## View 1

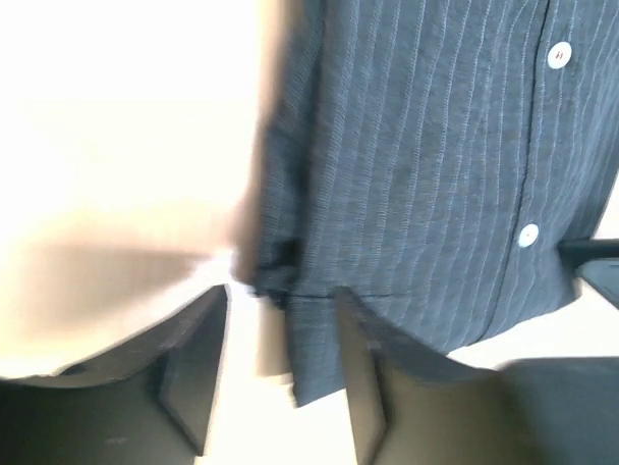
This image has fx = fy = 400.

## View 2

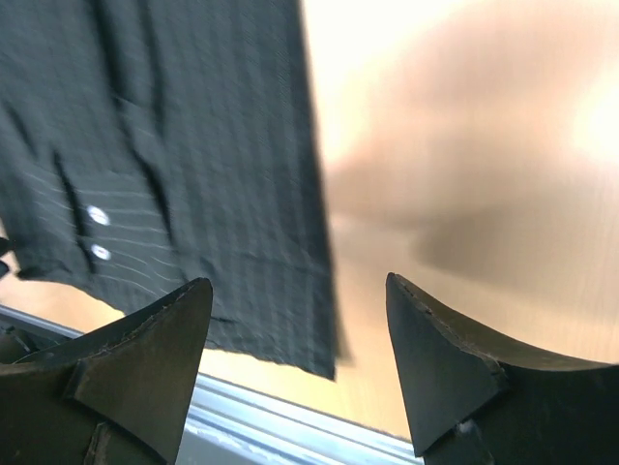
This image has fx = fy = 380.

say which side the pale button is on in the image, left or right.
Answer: left
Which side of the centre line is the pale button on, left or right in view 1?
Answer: right
